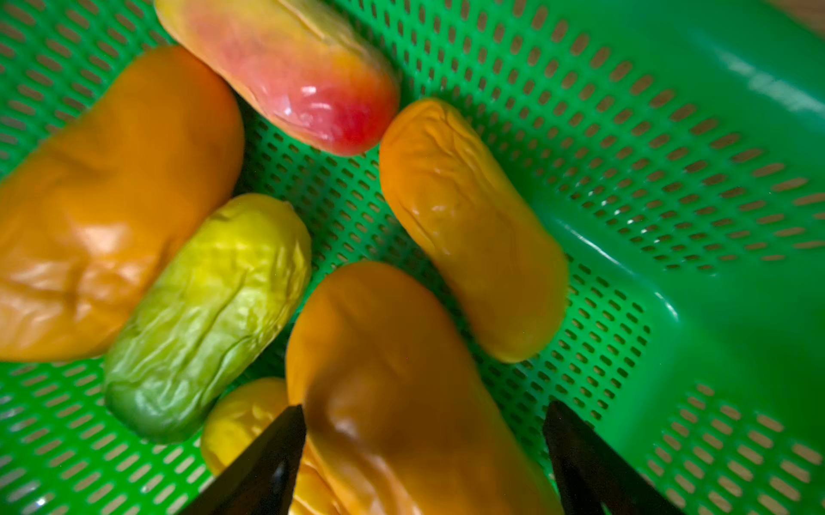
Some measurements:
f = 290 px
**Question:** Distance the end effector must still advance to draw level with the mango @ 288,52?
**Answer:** 7.1 cm.

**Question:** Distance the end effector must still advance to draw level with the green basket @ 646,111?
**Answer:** 4.5 cm.

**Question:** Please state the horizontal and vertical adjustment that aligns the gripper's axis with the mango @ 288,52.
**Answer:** Left 5.2 cm, up 10.4 cm.

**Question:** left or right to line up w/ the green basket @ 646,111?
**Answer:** Right.

